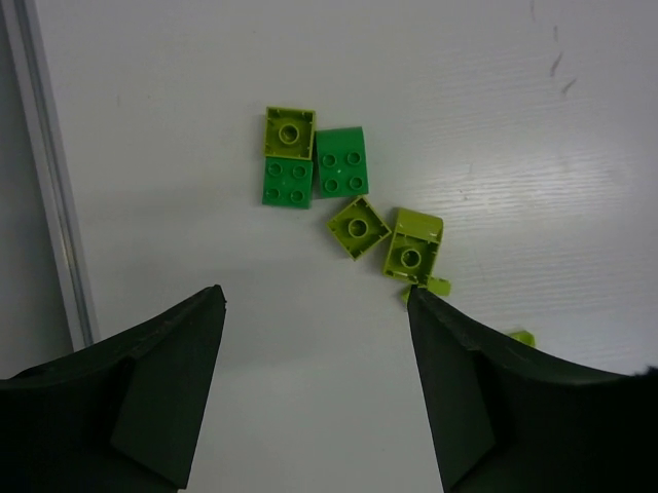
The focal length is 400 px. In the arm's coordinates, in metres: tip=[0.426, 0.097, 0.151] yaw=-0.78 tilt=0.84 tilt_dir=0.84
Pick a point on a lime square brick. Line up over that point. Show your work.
Lime square brick: at (289, 133)
Spot straight below the gripper: (332, 267)
Gap right in the image ≈ -0.027 m
Gap up in the image ≈ 0.090 m
Image right, in the arm's axes = (cos(yaw), sin(yaw)) = (cos(-0.78), sin(-0.78)) = (0.711, -0.703)
Image up, in the arm's axes = (-sin(yaw), cos(yaw)) = (0.703, 0.711)
Move = gap right · image right + gap up · image up = -0.027 · (0.711, -0.703) + 0.090 · (0.703, 0.711) = (0.044, 0.083) m
Target = tip + move = (0.426, 0.097) + (0.044, 0.083) = (0.470, 0.180) m
Length of the move = √(0.044² + 0.083²) = 0.094 m
Lined up to begin with (within 0.02 m)? 0.094 ≥ 0.02, so no
